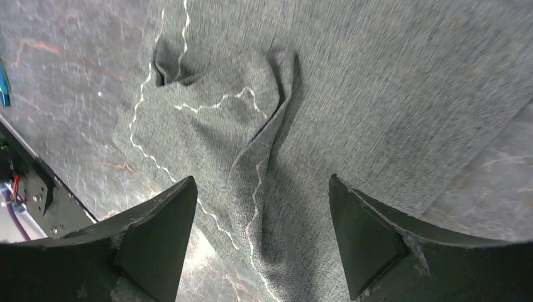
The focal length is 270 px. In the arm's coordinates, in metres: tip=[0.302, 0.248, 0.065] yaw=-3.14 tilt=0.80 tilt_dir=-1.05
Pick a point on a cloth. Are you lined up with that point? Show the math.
Cloth: at (300, 90)
Going straight down, the gripper lands at: (298, 159)
Offset right in the picture: about 0.000 m
Offset up in the picture: about 0.050 m
Picture right, in the arm's axes = (cos(yaw), sin(yaw)) = (cos(-3.14), sin(-3.14)) = (-1.000, -0.002)
Picture up, in the arm's axes = (-sin(yaw), cos(yaw)) = (0.002, -1.000)
Move = offset right * picture right + offset up * picture up = 0.000 * (-1.000, -0.002) + 0.050 * (0.002, -1.000) = (0.000, -0.050) m
Target = tip + move = (0.302, 0.248) + (0.000, -0.050) = (0.302, 0.198) m
Length of the move = sqrt(0.000^2 + (-0.050)^2) = 0.050 m
Lined up (within 0.02 m)? 0.050 >= 0.02, so no
